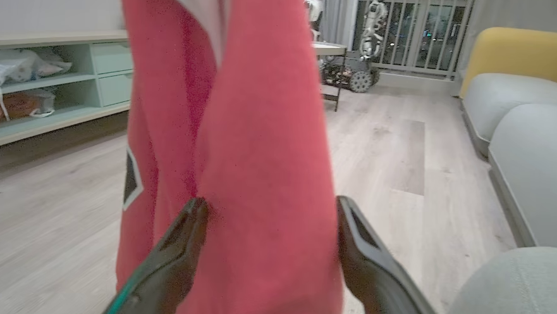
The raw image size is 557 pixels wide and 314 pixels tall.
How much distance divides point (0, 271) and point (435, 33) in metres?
4.08

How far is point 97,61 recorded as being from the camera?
144.5 cm

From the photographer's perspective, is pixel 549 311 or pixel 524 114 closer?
pixel 549 311

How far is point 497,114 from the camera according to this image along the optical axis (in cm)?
162.2

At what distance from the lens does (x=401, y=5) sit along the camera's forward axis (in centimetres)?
365.9

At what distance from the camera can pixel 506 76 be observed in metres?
2.13

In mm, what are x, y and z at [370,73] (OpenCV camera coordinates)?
(985, -883, 3422)

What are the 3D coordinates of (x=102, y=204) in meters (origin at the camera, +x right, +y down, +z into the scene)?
(-0.622, 0.171, 1.101)

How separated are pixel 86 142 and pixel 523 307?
1.81 m

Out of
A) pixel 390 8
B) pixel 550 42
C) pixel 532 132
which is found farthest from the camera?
pixel 390 8

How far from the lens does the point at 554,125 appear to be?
1.10 m

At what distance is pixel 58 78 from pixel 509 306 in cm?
169.7

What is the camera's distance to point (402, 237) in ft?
3.44

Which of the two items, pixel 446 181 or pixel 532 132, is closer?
pixel 532 132

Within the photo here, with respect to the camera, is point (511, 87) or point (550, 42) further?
point (550, 42)

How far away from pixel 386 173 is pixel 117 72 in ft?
4.60

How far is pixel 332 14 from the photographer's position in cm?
364.7

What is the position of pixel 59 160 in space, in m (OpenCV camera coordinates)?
(-1.004, 0.017, 1.415)

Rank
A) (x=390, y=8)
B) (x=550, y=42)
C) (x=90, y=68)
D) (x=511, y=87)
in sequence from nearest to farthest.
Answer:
(x=90, y=68) → (x=511, y=87) → (x=550, y=42) → (x=390, y=8)

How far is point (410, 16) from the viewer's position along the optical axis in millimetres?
3652

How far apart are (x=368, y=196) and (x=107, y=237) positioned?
941mm

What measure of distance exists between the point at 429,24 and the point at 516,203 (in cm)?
310.6

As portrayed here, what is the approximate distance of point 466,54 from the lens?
330.7cm
